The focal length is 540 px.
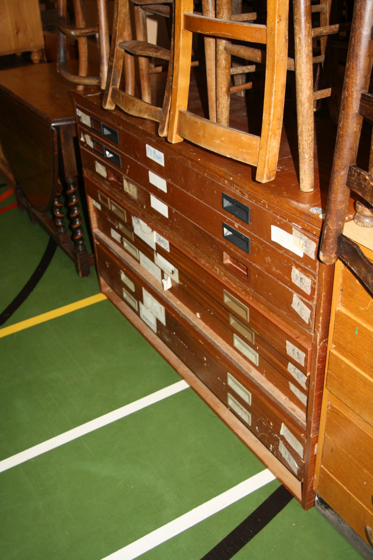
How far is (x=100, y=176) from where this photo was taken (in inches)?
116

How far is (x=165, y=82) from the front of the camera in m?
2.88

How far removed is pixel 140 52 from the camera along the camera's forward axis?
2.14 m

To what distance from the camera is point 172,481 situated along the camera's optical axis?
2.32 metres

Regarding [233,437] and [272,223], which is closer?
[272,223]

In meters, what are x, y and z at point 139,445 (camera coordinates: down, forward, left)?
(0.77, 2.49, 0.22)

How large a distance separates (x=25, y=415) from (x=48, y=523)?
645mm

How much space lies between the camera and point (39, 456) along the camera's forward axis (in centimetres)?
247

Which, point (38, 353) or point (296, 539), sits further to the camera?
point (38, 353)

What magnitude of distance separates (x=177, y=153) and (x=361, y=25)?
97cm

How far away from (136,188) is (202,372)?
36.8 inches

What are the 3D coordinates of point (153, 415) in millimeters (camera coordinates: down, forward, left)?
(669, 2641, 163)

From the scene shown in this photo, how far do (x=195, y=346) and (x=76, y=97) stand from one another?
4.78 ft

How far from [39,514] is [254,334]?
3.83 ft

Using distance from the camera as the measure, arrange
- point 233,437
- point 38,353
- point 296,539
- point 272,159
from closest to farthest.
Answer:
point 272,159, point 296,539, point 233,437, point 38,353

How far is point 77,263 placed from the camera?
12.1 ft

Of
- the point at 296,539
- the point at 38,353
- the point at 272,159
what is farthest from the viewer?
the point at 38,353

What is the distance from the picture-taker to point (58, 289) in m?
3.62

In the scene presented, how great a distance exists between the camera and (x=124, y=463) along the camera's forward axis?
241 cm

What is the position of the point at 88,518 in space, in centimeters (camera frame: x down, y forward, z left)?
(98, 220, 40)

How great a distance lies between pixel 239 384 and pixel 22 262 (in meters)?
2.26

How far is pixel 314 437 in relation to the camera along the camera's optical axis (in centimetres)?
195

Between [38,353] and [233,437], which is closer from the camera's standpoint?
[233,437]
